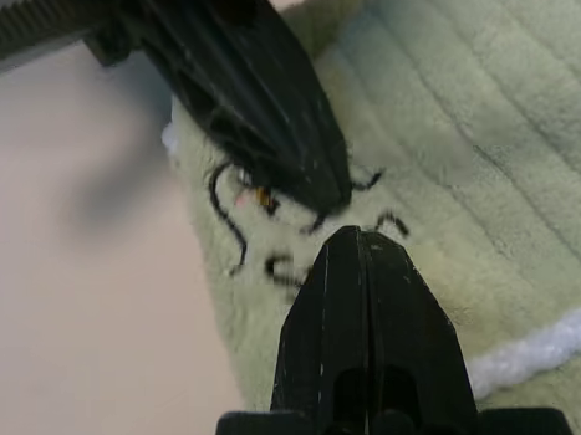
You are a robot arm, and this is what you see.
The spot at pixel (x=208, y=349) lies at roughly 14.2 cm from the camera.
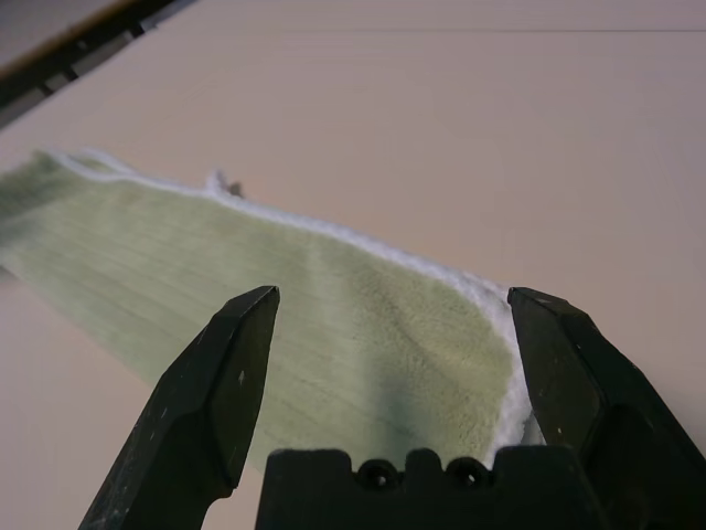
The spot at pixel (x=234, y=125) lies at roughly 38.0 cm from the camera.
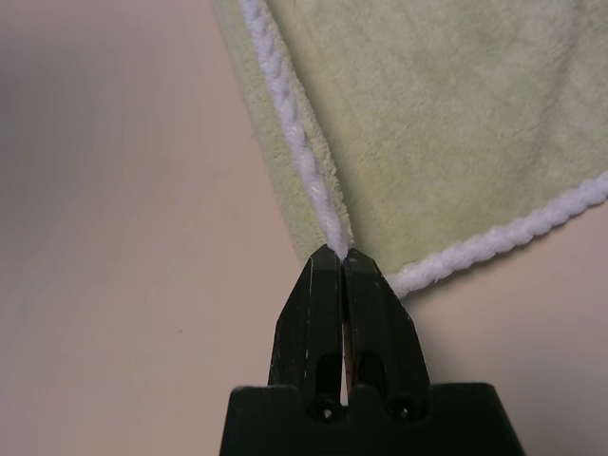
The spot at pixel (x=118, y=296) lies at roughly 16.2 cm from the camera.
